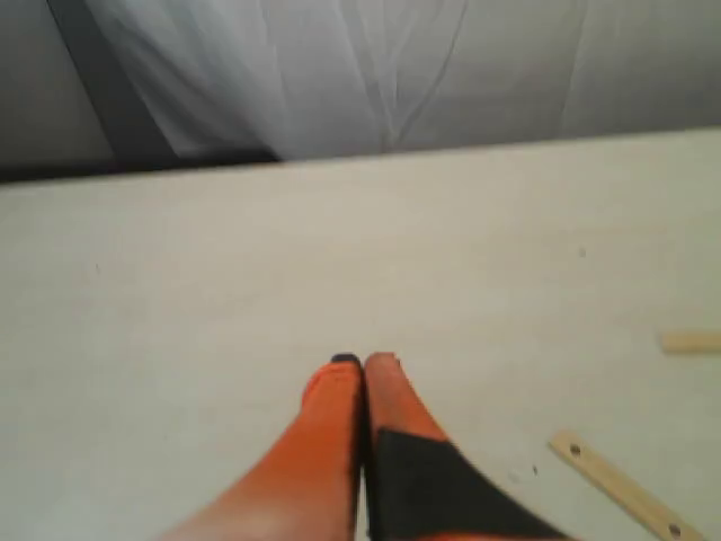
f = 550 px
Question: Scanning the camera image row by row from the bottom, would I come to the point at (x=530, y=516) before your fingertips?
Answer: Yes.

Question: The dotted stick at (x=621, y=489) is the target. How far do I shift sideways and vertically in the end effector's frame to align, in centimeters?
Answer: Right 18 centimeters / down 22 centimeters.

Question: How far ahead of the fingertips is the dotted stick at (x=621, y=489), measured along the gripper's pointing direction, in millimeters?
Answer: 204 millimeters.

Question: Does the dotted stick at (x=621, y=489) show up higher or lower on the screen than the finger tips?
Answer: Lower.

